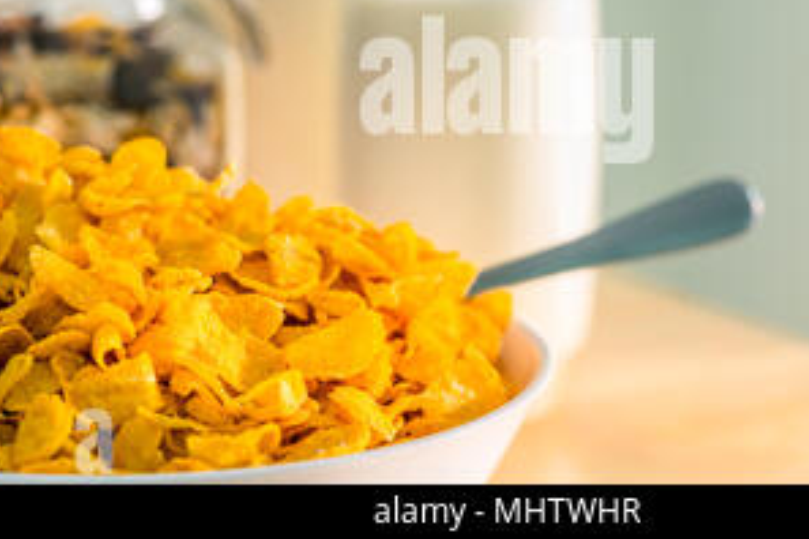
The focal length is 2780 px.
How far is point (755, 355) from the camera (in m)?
0.831
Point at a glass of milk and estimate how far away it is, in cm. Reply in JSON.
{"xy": [475, 74], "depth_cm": 75.2}
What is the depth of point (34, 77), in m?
0.744
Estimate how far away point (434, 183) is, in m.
0.769
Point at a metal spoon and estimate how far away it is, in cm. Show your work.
Location: (641, 235)
Opposite edges: (472, 287), (761, 197)
Apparent size = √((761 − 472)² + (287 − 197)²) = 303 px
True size ≈ 6.6 cm
Depth = focal length × true size ÷ apparent size = 2780 × 6.6 ÷ 303 = 60.6 cm
